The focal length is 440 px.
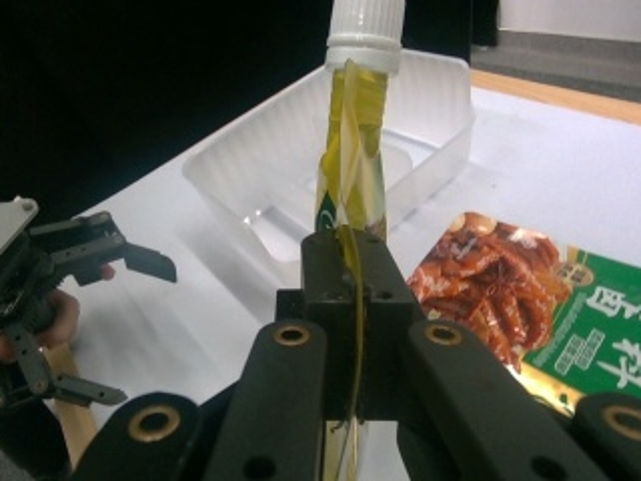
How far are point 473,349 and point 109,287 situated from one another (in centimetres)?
42.7

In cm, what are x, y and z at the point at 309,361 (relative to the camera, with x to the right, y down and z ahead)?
(-0.2, 1.8, 6.4)

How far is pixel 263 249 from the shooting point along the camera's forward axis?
0.315 metres

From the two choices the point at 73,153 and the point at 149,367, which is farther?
the point at 73,153

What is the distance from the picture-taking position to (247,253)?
40.7 cm

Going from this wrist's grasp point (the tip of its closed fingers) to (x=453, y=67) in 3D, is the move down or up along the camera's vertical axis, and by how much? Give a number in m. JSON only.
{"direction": "up", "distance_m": 0.156}

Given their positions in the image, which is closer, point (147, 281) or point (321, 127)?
point (147, 281)

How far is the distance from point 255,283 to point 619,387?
0.261 meters

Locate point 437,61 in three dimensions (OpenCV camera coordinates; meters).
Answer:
(0.104, -0.160, 0.392)

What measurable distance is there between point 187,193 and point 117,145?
0.901 meters

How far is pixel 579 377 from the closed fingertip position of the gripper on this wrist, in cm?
20.9

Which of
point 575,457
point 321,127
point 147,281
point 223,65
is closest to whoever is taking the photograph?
point 575,457

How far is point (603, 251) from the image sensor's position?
1.036 ft

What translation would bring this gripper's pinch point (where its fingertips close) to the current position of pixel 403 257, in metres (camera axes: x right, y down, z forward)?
(0.063, 0.007, 0.244)

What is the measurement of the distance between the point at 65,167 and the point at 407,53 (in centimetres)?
111.6

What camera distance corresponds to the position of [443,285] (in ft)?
1.042

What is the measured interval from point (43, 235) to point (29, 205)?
0.148ft

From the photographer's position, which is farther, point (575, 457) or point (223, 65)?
point (223, 65)

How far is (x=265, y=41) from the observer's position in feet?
4.615

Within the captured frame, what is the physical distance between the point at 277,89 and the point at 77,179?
718 millimetres

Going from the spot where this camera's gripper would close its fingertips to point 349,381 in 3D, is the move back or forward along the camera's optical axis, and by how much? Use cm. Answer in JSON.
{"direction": "back", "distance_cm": 3.2}

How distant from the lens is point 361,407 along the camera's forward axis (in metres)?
0.082

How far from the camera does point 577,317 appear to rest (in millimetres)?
273

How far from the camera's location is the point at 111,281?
16.89 inches

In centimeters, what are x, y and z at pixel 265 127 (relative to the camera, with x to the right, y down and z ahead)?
(-5.2, -10.7, 40.8)

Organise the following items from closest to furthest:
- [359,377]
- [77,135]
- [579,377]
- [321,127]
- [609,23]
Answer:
[359,377] < [579,377] < [321,127] < [77,135] < [609,23]

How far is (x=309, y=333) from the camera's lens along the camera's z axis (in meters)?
0.071
